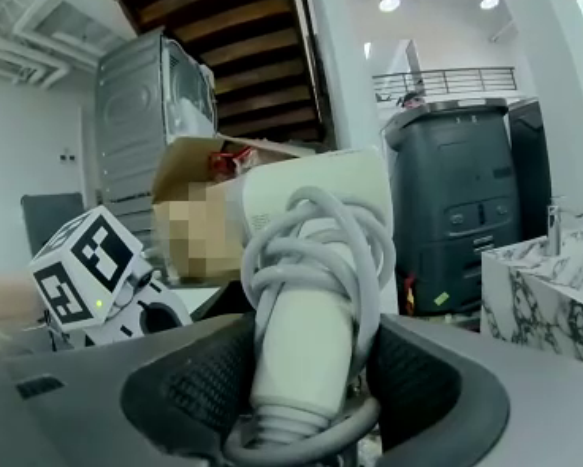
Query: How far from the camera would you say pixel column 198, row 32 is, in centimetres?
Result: About 141.5 centimetres.
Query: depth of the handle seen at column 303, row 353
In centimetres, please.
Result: About 7.9 centimetres.
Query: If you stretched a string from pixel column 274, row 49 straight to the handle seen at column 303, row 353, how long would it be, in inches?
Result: About 84.2 inches.
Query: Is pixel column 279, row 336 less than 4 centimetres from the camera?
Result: No.
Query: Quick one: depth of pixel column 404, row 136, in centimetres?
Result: About 89.9 centimetres.
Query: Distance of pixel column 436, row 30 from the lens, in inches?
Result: About 129.6 inches.
